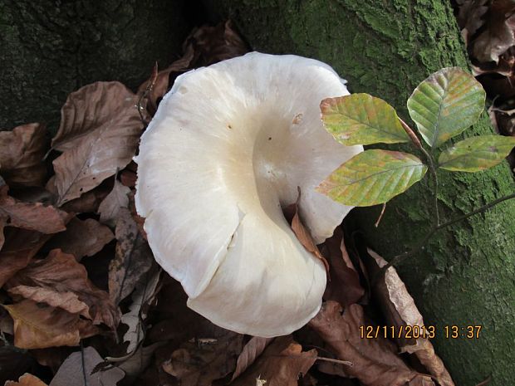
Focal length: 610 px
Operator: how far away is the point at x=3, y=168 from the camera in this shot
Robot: ~44.1cm
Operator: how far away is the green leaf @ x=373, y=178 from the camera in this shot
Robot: ~33.1cm
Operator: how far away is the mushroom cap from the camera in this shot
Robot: ~38.0cm
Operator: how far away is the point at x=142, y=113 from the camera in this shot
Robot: ~46.2cm
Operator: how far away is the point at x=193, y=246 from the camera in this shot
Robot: ~34.7cm
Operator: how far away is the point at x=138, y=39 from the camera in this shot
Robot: ~47.4cm
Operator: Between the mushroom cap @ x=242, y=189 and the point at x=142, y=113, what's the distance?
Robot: ~12.8cm
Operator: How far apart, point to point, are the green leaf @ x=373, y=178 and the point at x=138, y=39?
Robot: ~24.0cm
